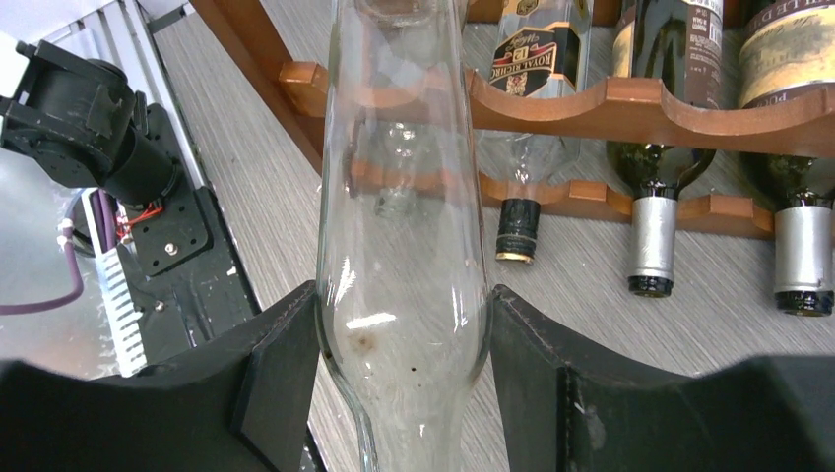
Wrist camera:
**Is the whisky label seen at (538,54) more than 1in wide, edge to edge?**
Yes

